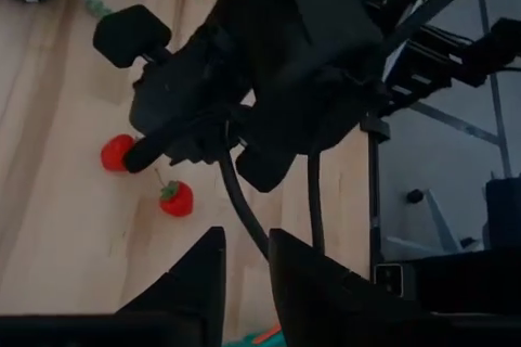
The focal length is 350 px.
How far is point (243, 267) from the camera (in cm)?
43.1
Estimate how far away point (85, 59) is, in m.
0.428
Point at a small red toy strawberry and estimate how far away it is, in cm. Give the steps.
Pixel: (177, 193)
Opposite edges: (176, 181), (176, 216)
Size in the image = 216 − 181 = 35 px
Physical size ≈ 3.9 cm
Depth = focal length × physical size / size in the image = 350 × 3.9 / 35 = 39.0 cm
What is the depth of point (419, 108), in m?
2.027
